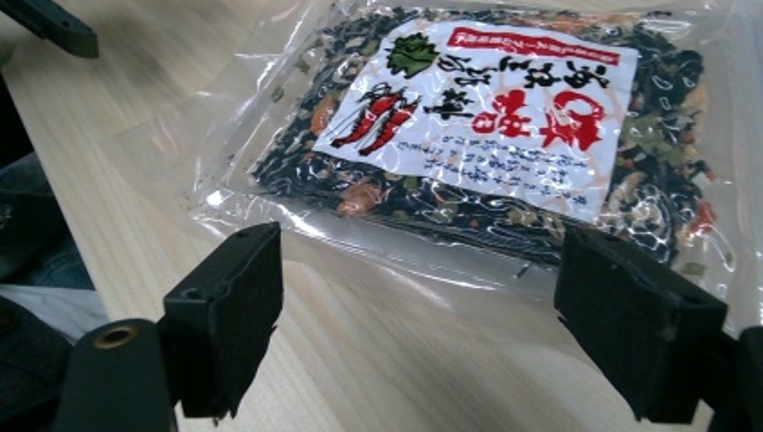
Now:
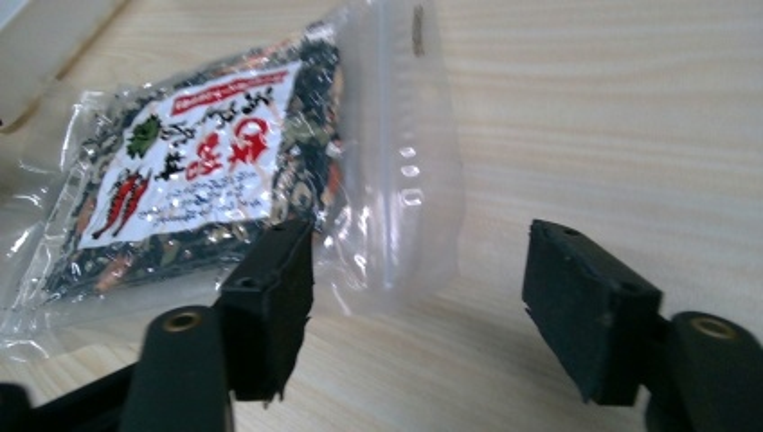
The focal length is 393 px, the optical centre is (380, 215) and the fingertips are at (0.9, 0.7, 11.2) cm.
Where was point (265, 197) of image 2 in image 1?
[595, 199]
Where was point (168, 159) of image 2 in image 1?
[448, 95]
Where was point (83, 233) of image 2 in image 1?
[320, 133]
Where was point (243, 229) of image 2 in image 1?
[561, 226]
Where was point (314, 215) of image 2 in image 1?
[663, 248]
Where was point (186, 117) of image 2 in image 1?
[471, 55]
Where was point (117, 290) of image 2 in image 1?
[366, 222]
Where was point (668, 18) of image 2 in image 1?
out of view
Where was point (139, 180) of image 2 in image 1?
[402, 103]
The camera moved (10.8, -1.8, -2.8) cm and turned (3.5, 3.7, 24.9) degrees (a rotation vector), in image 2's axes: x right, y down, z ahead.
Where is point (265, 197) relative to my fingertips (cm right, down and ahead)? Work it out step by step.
Match in image 1: (595, 199)
Lens distortion: small
Corrected for the turn = (595, 199) rotated by (-3.5, -3.7, -24.9) degrees = (542, 142)
Disparity in x = 542 - 265 = 277 px
Pixels from centre = 542 - 380 = 162 px
Depth = (focal length × move right - pixels from centre × move ahead) / disparity = (393 × 10.8 - 162 × (-2.8)) / 277 = (4244.4 - (-453.6)) / 277 = 4698 / 277 = 17.0 cm
Right of the camera = (x - centre x) × depth / focal length = (265 - 380) × 17.0 / 393 = -5.0 cm
Down from the camera = (y - centre y) × depth / focal length = (197 - 215) × 17.0 / 393 = -0.8 cm
Offset = (right, down, depth) - fingertips = (-5.0, -0.8, 17.0) - (0.9, 0.7, 11.2) = (-5.9, -1.5, 5.8) cm
Between the fingers? no
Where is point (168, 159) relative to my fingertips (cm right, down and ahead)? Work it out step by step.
Match in image 1: (448, 95)
Lens distortion: small
Corrected for the turn = (448, 95) rotated by (-3.5, -3.7, -24.9) degrees = (372, 109)
Disparity in x = 372 - 168 = 204 px
Pixels from centre = 372 - 380 = -8 px
Depth = (focal length × move right - pixels from centre × move ahead) / disparity = (393 × 10.8 - (-8) × (-2.8)) / 204 = (4244.4 - 22.4) / 204 = 4222 / 204 = 20.7 cm
Right of the camera = (x - centre x) × depth / focal length = (168 - 380) × 20.7 / 393 = -11.2 cm
Down from the camera = (y - centre y) × depth / focal length = (159 - 215) × 20.7 / 393 = -2.9 cm
Offset = (right, down, depth) - fingertips = (-11.2, -2.9, 20.7) - (0.9, 0.7, 11.2) = (-12.1, -3.6, 9.5) cm
Between the fingers? no
